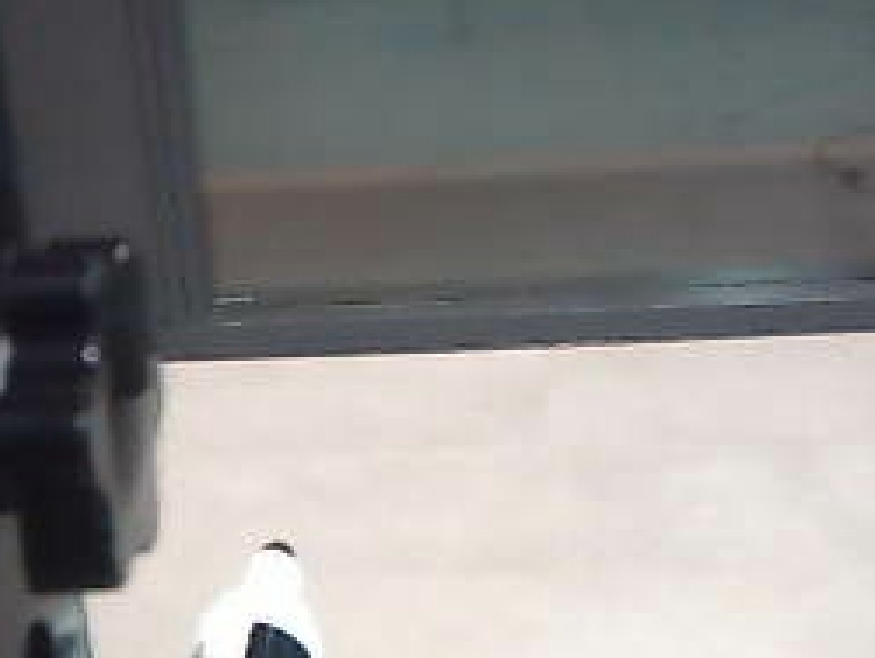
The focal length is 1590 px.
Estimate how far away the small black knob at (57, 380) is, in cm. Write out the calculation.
Real span ≈ 2.1 cm
Endpoints: (46, 247), (76, 585)
Span in the image = sqrt((76 - 46)^2 + (585 - 247)^2) = 339 px
Distance from the camera = focal length * real span / span in the image = 1590 * 2.1 / 339 = 9.8 cm
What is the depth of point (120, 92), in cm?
207.1
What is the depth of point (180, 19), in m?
2.041
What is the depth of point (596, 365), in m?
2.173
